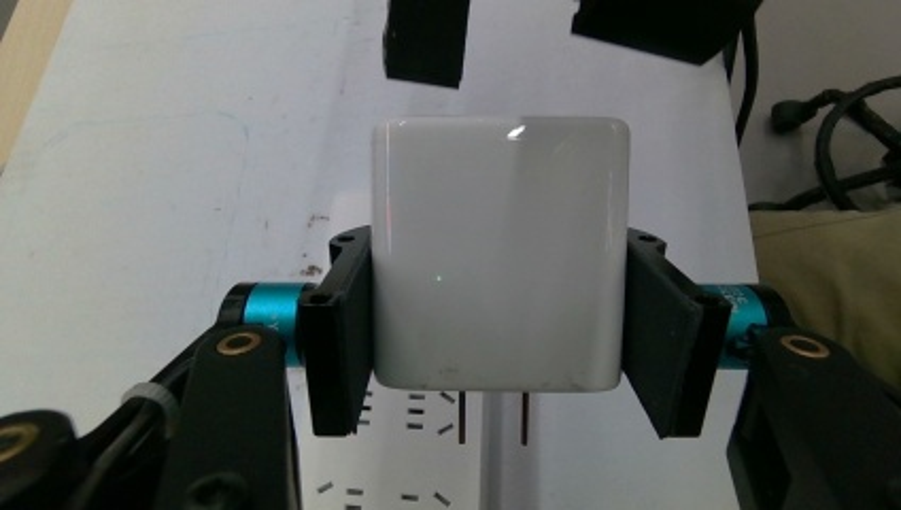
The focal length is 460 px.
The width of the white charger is 1.9 inches.
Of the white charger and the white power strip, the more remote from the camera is the white power strip.
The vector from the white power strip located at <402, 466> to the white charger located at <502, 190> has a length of 6.3 inches.
